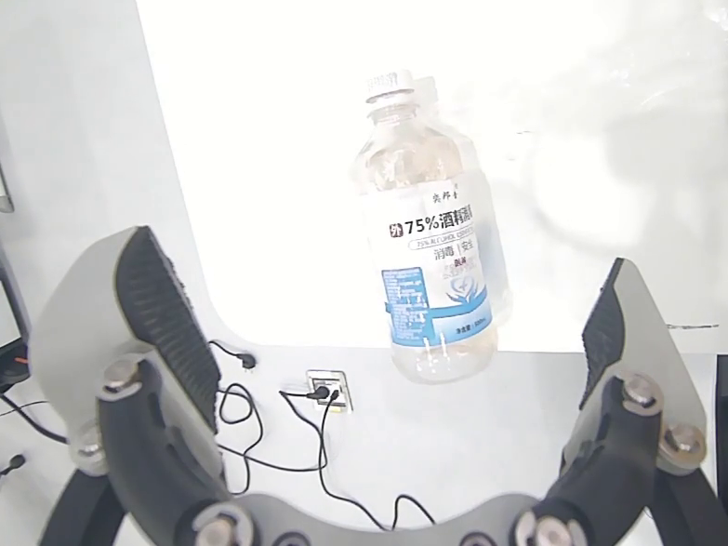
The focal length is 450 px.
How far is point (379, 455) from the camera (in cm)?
115.0
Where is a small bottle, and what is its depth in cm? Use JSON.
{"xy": [413, 187], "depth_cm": 24.5}
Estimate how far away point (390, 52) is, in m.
0.281
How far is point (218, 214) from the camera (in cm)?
36.8
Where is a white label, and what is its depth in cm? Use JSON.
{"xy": [421, 235], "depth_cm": 24.8}
